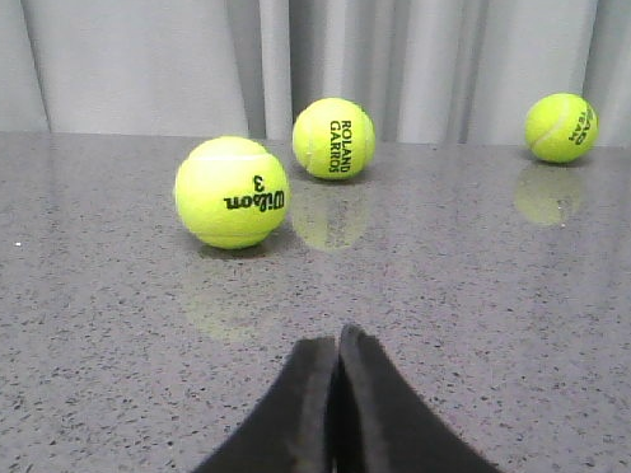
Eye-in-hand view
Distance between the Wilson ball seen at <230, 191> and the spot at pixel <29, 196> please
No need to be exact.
About 200 mm.

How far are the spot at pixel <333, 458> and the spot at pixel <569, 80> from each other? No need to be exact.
About 632 mm.

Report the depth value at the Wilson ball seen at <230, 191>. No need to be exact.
About 352 mm.

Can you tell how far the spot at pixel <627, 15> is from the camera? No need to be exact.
About 629 mm.

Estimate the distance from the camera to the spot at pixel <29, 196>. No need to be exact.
About 469 mm.

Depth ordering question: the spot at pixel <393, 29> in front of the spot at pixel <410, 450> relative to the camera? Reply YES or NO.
NO.

